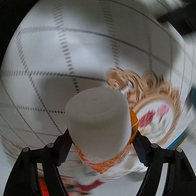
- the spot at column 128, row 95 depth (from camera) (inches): 6
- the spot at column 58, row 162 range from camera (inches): 2
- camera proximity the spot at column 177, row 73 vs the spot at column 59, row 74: spot at column 59, row 74
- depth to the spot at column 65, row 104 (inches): 6
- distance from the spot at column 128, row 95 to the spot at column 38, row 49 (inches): 6
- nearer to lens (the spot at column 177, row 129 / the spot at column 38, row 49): spot at column 38, row 49
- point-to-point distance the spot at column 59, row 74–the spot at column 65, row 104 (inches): 2
